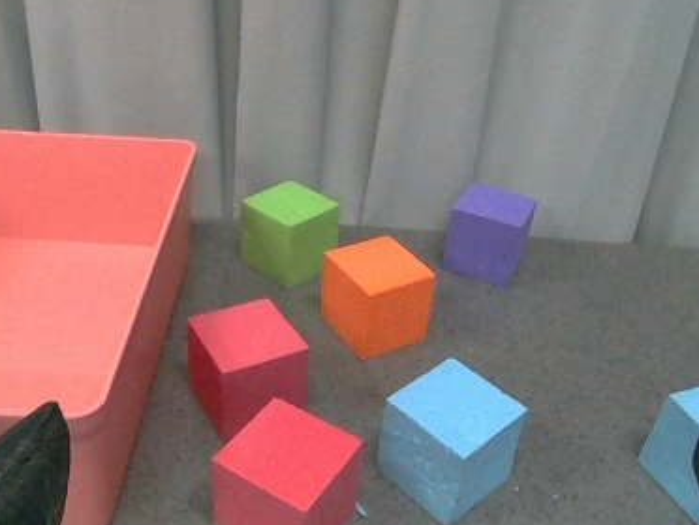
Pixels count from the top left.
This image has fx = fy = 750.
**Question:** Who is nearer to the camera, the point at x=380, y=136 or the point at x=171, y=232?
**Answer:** The point at x=171, y=232

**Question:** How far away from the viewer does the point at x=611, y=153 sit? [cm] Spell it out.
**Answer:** Seventy centimetres

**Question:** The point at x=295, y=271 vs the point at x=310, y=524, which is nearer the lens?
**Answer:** The point at x=310, y=524

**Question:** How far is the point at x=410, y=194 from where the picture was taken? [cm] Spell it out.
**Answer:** Seventy-two centimetres

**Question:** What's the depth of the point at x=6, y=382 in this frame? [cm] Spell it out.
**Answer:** Fifty centimetres

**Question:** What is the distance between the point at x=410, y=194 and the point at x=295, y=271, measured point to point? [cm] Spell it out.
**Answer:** Fifteen centimetres

